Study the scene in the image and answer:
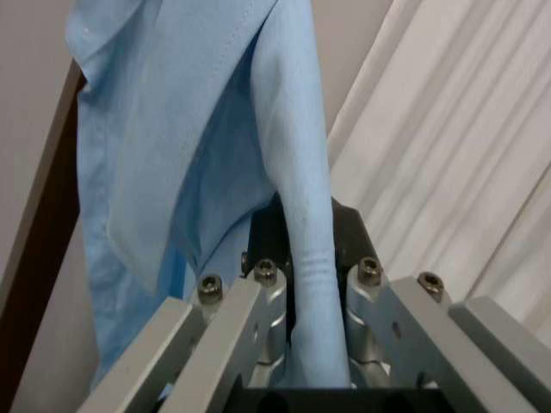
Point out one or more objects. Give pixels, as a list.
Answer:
- blue shirt (173, 129)

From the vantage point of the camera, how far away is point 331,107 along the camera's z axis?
58.0 cm

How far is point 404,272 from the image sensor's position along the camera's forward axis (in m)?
0.415

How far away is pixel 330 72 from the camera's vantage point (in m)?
0.547
